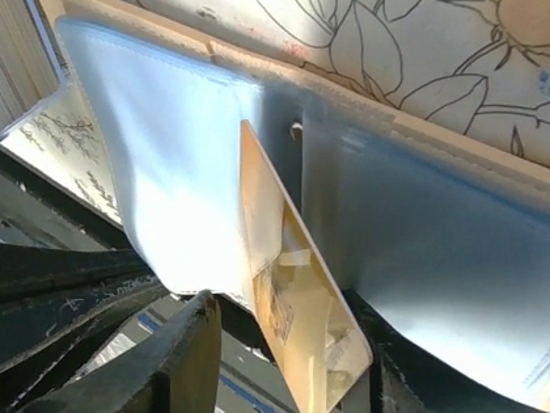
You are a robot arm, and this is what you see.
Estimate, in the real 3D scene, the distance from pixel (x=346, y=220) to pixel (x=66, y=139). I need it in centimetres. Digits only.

14.2

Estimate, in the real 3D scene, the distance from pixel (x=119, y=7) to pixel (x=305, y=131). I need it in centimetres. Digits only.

5.9

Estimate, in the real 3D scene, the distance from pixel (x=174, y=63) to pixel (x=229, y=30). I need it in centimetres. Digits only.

1.6

